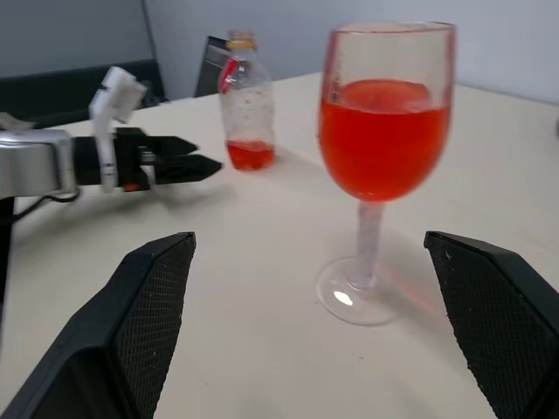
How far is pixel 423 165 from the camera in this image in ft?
0.567

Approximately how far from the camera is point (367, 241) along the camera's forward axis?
244mm

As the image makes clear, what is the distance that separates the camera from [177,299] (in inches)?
3.40

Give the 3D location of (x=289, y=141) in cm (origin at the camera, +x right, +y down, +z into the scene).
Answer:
(2.1, -10.2, 50.6)

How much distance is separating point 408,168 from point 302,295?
0.441ft

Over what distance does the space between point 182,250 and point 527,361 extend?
0.256 feet

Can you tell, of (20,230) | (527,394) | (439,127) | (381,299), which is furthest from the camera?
(20,230)

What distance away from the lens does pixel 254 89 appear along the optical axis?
39.8 centimetres

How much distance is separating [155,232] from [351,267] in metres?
0.193

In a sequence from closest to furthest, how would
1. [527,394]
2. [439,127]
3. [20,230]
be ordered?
[527,394] → [439,127] → [20,230]

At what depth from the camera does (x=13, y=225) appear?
0.371 meters

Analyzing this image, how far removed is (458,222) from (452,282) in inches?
10.45

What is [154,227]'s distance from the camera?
348mm

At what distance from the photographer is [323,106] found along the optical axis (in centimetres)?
18.4

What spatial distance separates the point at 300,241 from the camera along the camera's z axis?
0.315 m

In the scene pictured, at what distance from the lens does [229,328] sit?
0.244 meters

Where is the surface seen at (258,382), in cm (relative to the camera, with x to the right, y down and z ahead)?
(-1.1, 10.6, 21.2)

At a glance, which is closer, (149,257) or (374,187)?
(149,257)

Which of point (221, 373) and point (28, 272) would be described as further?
point (28, 272)

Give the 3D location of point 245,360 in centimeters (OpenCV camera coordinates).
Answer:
(-1.9, 9.8, 22.5)

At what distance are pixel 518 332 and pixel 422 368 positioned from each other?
0.173 metres

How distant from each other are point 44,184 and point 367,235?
294mm

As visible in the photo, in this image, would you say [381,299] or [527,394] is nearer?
[527,394]
